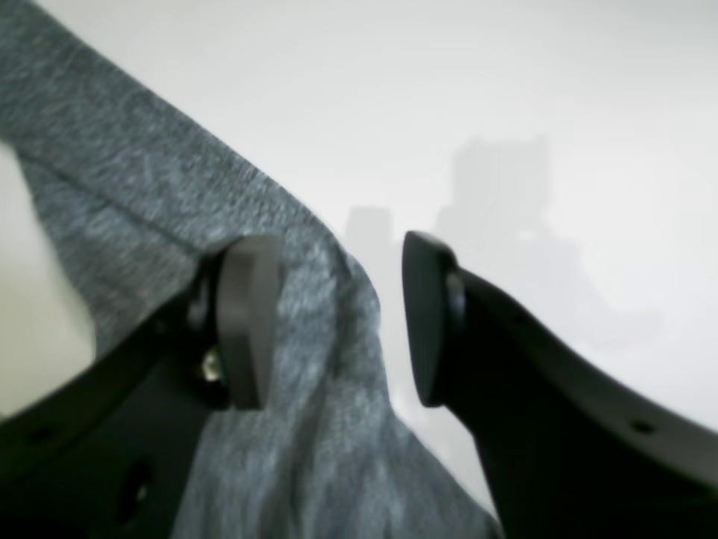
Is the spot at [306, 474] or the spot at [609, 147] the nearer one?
The spot at [306, 474]
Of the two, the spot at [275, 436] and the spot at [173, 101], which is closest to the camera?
The spot at [275, 436]
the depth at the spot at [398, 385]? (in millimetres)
175 millimeters
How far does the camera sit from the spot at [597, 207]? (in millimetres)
194 millimeters
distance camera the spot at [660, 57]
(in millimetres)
199 millimeters
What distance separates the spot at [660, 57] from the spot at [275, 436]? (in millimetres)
247 millimeters
